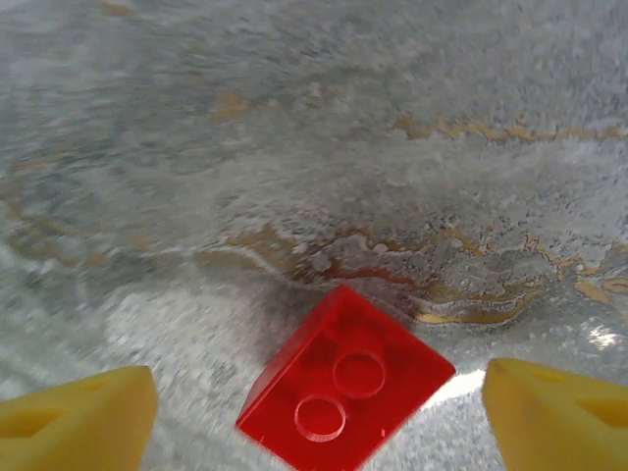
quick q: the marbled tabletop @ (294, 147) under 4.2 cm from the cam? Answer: no
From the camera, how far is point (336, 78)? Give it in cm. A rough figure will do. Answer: roughly 10 cm
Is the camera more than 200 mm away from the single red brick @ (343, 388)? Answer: no
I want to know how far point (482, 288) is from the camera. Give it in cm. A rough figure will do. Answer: roughly 11 cm
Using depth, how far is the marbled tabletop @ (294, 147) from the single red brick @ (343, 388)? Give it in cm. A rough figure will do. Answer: roughly 6 cm
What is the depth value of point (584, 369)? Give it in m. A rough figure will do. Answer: roughly 0.11 m
